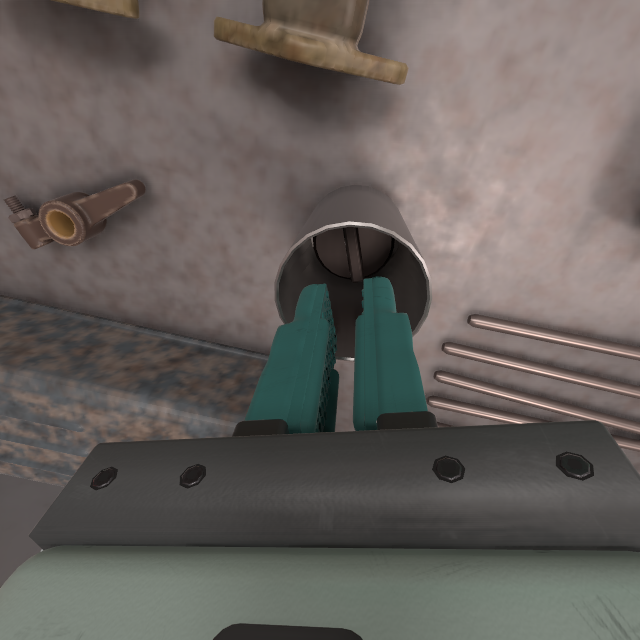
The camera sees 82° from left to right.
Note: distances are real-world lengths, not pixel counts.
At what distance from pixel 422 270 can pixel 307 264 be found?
0.085m

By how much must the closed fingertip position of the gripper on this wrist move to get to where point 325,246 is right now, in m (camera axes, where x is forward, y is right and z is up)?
(0.064, -0.009, 0.039)

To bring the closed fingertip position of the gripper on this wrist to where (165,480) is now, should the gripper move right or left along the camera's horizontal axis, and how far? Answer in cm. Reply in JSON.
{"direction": "left", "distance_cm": 4.0}

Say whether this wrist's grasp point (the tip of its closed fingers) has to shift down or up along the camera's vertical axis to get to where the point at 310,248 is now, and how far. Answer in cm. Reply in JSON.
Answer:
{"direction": "up", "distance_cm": 4.1}

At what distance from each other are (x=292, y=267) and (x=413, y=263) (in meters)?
0.061

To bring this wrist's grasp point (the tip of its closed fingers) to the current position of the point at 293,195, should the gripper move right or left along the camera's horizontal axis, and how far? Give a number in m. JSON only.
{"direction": "left", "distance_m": 0.028}

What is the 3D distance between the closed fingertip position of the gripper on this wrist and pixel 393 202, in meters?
0.098

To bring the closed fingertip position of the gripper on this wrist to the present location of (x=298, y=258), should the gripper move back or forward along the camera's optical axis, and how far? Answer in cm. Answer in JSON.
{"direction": "forward", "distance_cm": 4.6}

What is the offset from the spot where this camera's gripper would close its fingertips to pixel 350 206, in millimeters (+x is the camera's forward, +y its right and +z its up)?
(12, 1, 47)

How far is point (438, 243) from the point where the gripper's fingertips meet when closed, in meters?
0.107

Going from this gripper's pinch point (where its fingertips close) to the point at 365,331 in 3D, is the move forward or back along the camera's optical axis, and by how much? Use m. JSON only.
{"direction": "back", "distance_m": 0.041}

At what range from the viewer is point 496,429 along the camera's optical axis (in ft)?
0.203

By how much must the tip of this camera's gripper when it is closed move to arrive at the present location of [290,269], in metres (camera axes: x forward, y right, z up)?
(0.027, -0.027, 0.021)

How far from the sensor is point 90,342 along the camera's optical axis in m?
0.264

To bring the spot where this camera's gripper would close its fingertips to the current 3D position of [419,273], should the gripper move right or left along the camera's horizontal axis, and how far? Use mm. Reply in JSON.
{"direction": "right", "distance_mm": 33}

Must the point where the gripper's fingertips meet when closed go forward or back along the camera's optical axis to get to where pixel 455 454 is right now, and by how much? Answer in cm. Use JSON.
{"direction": "back", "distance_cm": 9.4}

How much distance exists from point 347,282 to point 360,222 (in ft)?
0.316

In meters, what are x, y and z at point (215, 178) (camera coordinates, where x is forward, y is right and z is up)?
(0.221, -0.063, 0.085)

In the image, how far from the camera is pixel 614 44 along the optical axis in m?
0.171

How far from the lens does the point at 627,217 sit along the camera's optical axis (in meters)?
0.210
